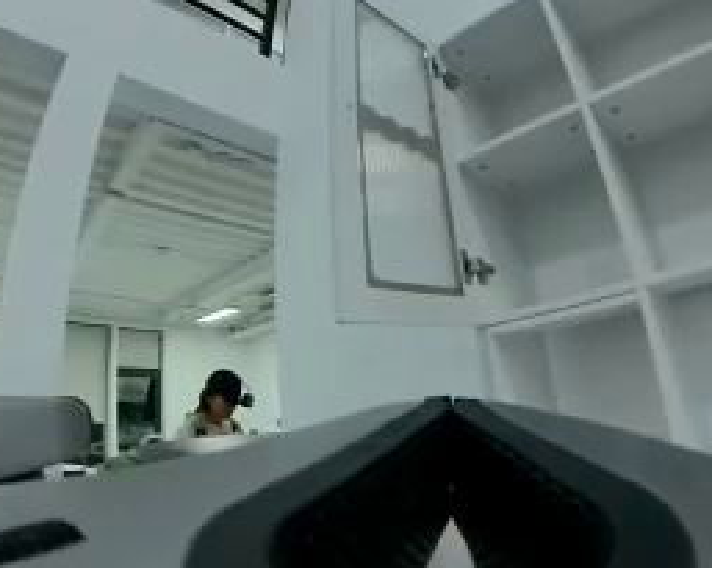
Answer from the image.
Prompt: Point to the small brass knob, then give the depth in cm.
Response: There isn't a small brass knob in this view.

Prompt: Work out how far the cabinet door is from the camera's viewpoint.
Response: The camera sees the cabinet door at a depth of 66 cm.

